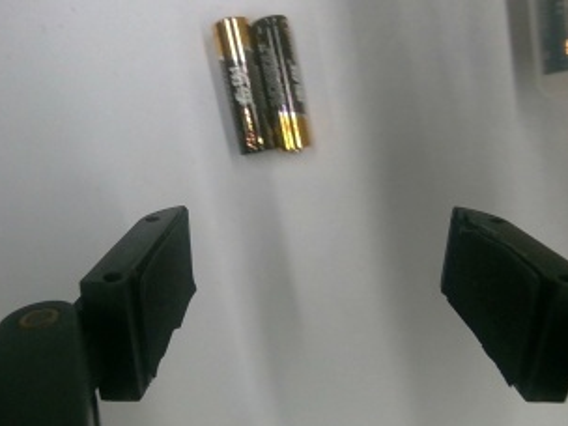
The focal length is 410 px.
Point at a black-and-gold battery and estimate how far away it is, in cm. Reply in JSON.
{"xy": [286, 114], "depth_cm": 15.3}
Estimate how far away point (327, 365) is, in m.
0.188
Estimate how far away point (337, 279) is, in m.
0.181
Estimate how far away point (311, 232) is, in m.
0.176
